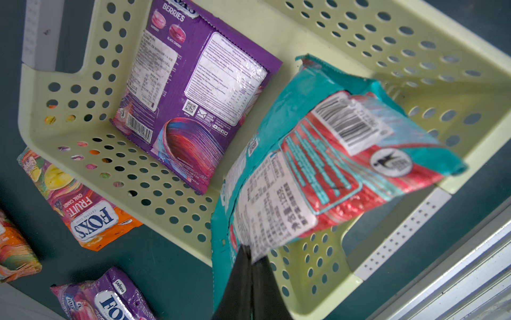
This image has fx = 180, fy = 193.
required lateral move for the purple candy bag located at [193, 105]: Left.
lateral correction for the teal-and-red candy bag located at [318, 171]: Right: 0.025 metres.
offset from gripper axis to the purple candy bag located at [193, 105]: Left: 0.059 metres; up: 0.049 metres.
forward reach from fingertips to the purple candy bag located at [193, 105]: 0.117 metres.
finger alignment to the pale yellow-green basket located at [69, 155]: Left: 0.165 metres; up: 0.015 metres.
